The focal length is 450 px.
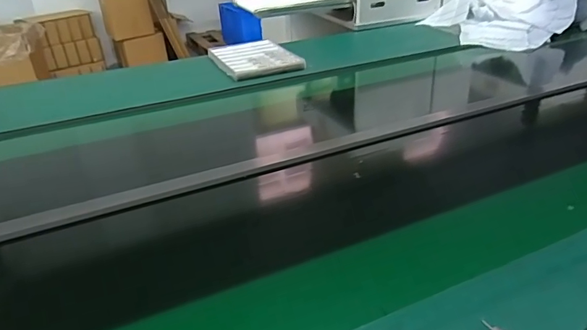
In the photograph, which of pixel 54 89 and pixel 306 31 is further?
pixel 306 31

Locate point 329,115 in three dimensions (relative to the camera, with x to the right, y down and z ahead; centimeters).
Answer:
(21.1, -28.7, 260.6)

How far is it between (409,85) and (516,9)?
0.539 meters

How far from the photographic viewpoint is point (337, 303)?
32.74 inches

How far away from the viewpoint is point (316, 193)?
2.697 m

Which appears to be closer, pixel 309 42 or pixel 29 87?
pixel 29 87

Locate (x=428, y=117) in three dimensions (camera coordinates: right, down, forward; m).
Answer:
(0.708, -0.248, 2.340)

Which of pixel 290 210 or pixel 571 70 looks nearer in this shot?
pixel 571 70

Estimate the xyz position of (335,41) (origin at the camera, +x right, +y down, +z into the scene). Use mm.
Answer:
(221, -656, 2365)

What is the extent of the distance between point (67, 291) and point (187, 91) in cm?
83.2

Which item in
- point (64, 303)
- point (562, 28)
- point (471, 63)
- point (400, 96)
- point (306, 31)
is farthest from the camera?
point (306, 31)

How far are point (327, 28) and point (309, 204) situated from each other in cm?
96.4

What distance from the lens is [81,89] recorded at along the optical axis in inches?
57.16

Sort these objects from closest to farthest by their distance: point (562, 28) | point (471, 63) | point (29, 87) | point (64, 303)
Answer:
point (64, 303) → point (29, 87) → point (562, 28) → point (471, 63)

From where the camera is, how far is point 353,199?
278.5 centimetres

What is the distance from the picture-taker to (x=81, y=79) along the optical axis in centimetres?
147.7

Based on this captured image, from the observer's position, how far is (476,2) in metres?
1.730

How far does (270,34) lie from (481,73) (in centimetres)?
124.2

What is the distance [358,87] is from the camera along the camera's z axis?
200.4 centimetres

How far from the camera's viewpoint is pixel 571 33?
177.2 centimetres

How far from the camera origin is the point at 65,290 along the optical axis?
2.482ft

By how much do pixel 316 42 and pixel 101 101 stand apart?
4.429ft

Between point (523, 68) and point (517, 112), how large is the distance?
0.220m
